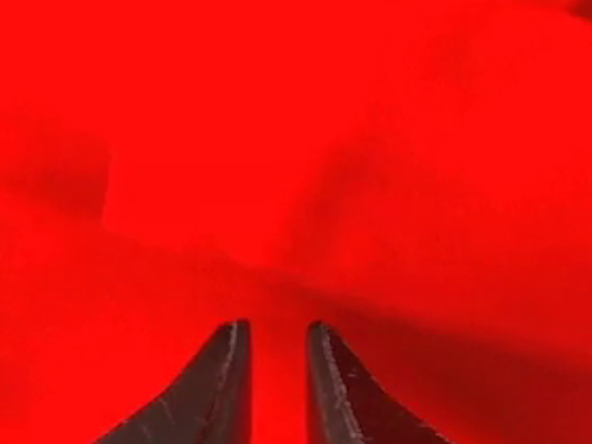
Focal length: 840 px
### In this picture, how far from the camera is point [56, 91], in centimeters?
17cm.

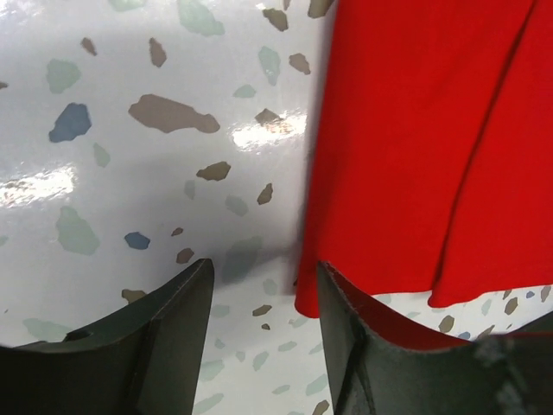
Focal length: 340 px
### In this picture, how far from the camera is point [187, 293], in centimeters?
10cm.

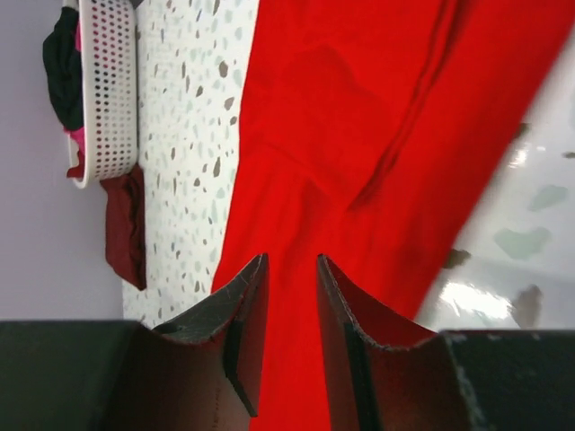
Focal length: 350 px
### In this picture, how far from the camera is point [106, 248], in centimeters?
79cm.

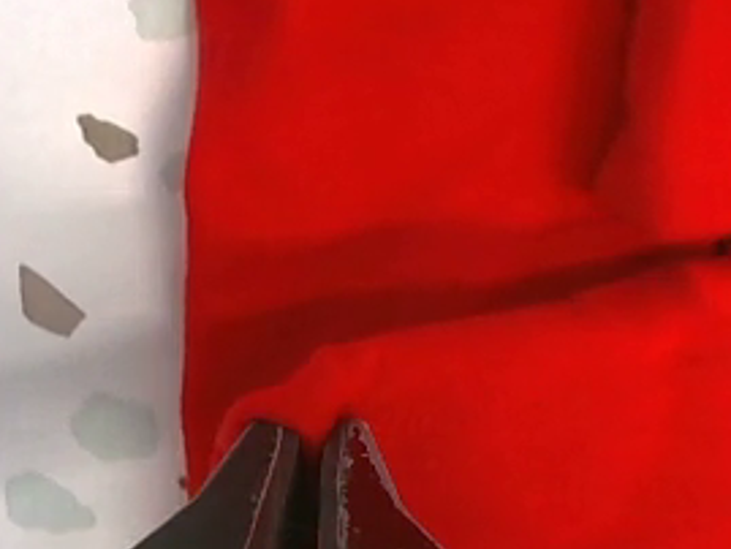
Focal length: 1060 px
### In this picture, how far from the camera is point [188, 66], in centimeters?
17cm.

